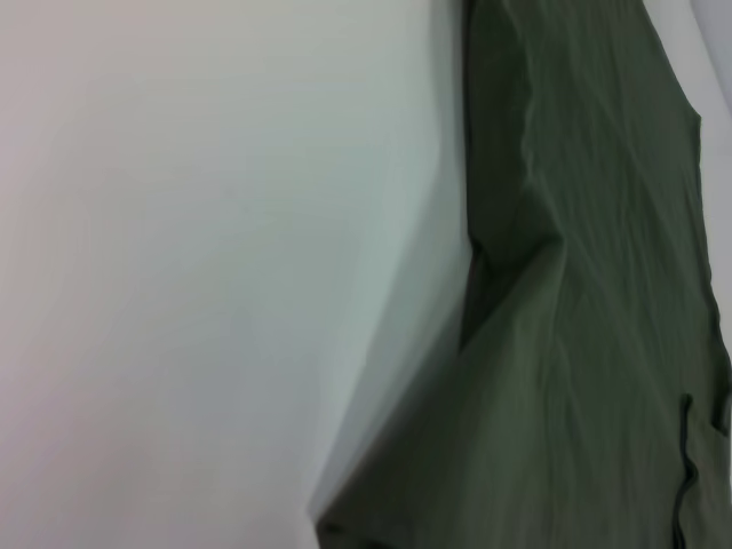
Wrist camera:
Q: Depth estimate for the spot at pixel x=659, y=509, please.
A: 17.2 inches.
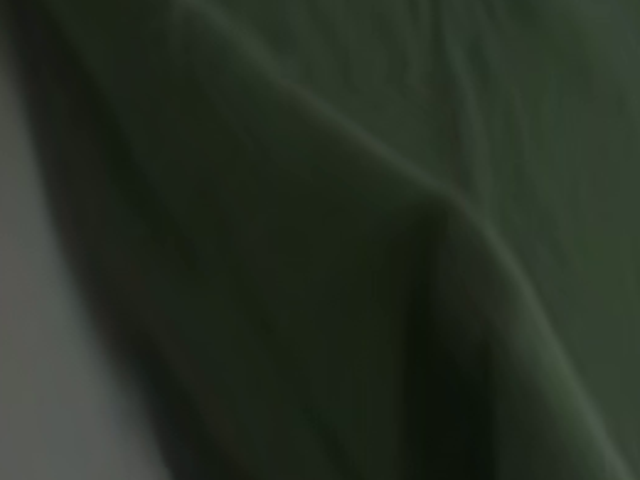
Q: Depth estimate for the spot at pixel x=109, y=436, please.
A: 10.7 inches.
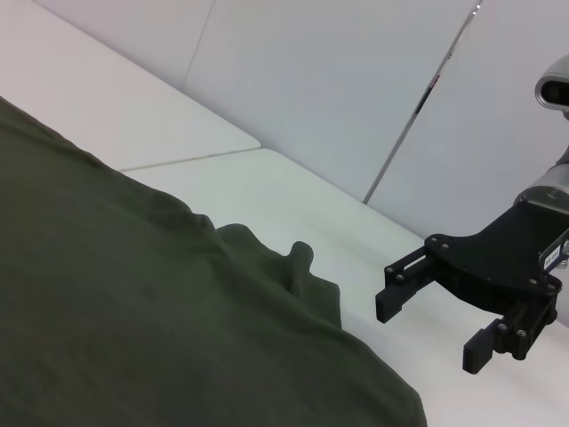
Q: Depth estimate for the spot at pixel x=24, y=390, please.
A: 11.4 inches.
